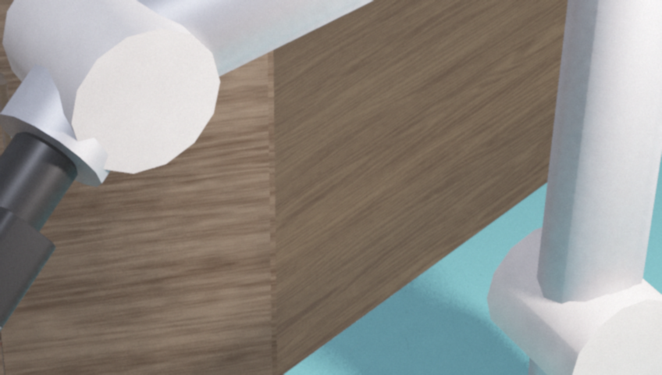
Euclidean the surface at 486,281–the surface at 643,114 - 0.45 m
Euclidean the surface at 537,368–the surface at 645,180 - 0.19 m
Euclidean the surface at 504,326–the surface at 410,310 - 0.25 m
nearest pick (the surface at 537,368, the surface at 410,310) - the surface at 537,368
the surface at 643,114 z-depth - 1.41 m
